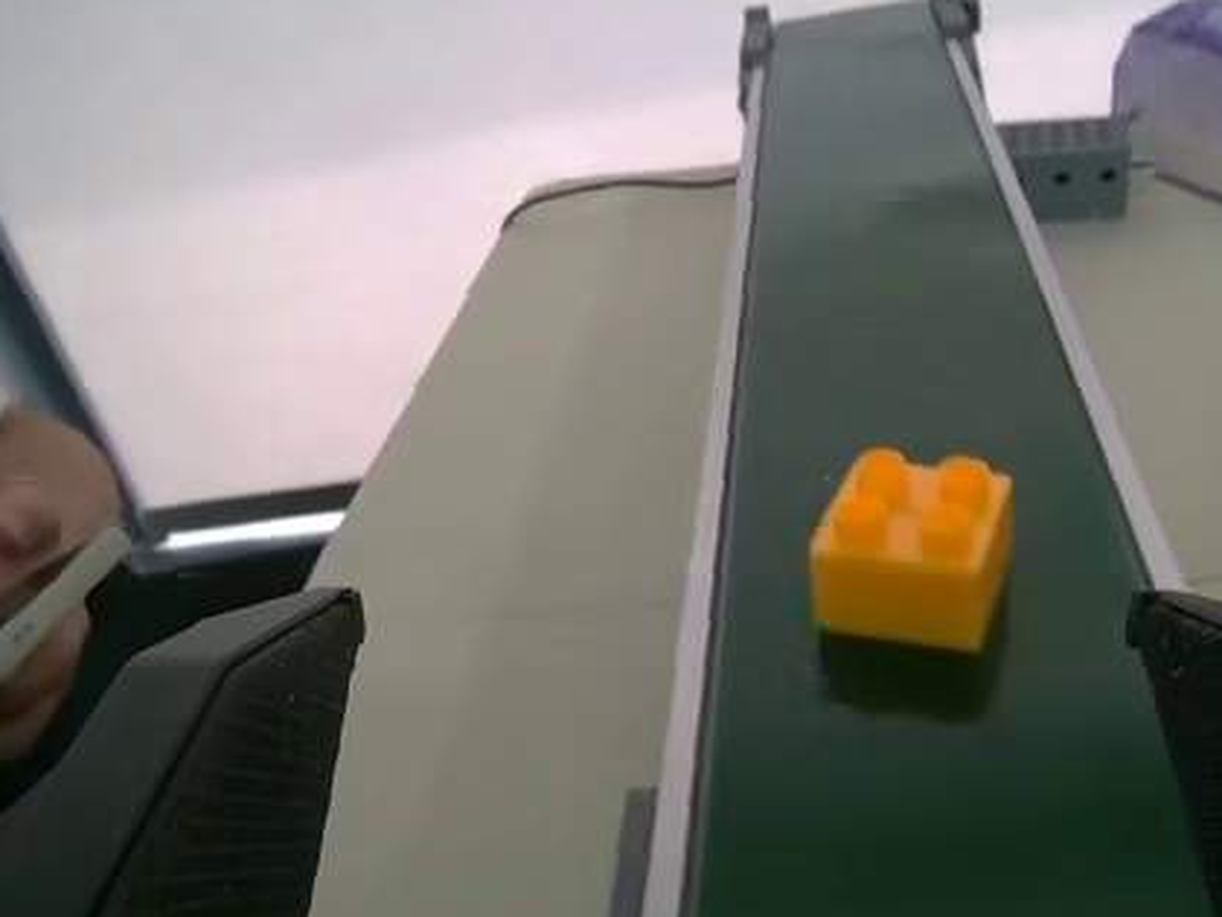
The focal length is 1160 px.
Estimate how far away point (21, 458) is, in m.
0.75
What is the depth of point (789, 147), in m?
0.46
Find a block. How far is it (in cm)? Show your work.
Position in the image: (912, 542)
Endpoints: (815, 533), (1008, 560)
Apparent span = √((1008 - 815)² + (560 - 533)²) = 195 px
Real span ≈ 3.6 cm
Depth = focal length × real span / apparent span = 1160 × 3.6 / 195 = 21.4 cm
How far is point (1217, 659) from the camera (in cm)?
8.9
